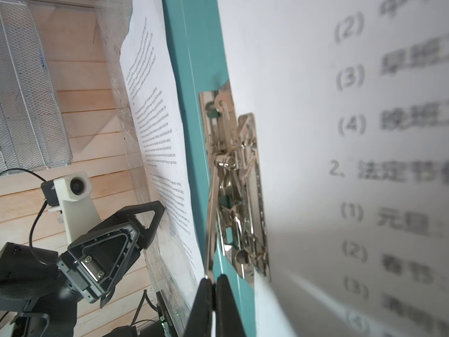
In the wrist camera's image, what's the vertical gap between the clip near [234, 184] and the gripper's pointing direction?
A: down by 0.042 m
B: up by 0.042 m

B

Camera view: the clip near [234, 184] left or right of the gripper?
A: left
B: right

B

How far into the scene is the clip near [234, 184], counting from the camera?
A: 0.092 m
B: 0.025 m
C: 0.013 m
D: 0.047 m

A

